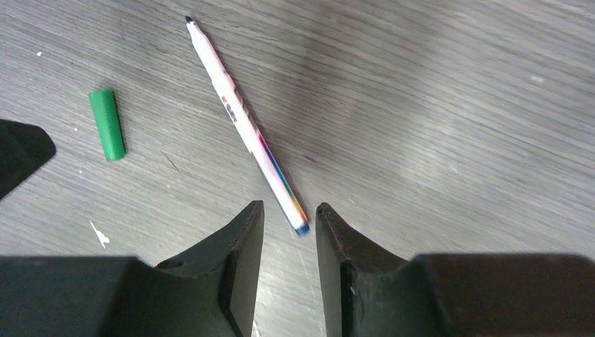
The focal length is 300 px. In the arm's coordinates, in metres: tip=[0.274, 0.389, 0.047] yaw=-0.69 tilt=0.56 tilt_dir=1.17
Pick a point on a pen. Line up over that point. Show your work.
Pen: at (232, 101)
Spot straight below the gripper: (298, 185)
Offset right in the picture ≈ -0.034 m
Offset up in the picture ≈ 0.048 m
Picture right, in the arm's axes = (cos(yaw), sin(yaw)) = (cos(-0.69), sin(-0.69)) = (0.771, -0.637)
Picture up, in the arm's axes = (-sin(yaw), cos(yaw)) = (0.637, 0.771)
Move = offset right × picture right + offset up × picture up = -0.034 × (0.771, -0.637) + 0.048 × (0.637, 0.771) = (0.004, 0.059) m
Target = tip + move = (0.274, 0.389) + (0.004, 0.059) = (0.278, 0.448) m
Distance to move = √(0.004² + 0.059²) = 0.059 m
Lined up to begin with (within 0.02 m)? 0.059 ≥ 0.02, so no
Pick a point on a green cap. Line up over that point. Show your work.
Green cap: at (102, 98)
Spot straight below the gripper: (298, 185)
Offset right in the picture ≈ -0.108 m
Offset up in the picture ≈ 0.049 m
Picture right, in the arm's axes = (cos(yaw), sin(yaw)) = (cos(-0.69), sin(-0.69)) = (0.771, -0.637)
Picture up, in the arm's axes = (-sin(yaw), cos(yaw)) = (0.637, 0.771)
Move = offset right × picture right + offset up × picture up = -0.108 × (0.771, -0.637) + 0.049 × (0.637, 0.771) = (-0.052, 0.107) m
Target = tip + move = (0.274, 0.389) + (-0.052, 0.107) = (0.222, 0.496) m
Distance to move = √((-0.052)² + 0.107²) = 0.119 m
Lined up to begin with (within 0.02 m)? 0.119 ≥ 0.02, so no
